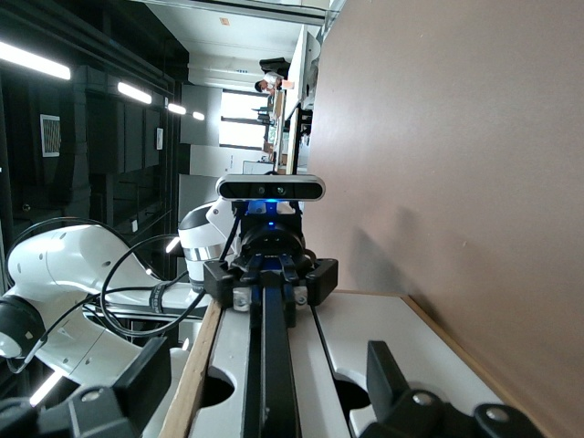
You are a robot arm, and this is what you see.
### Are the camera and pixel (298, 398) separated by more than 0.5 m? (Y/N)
N.

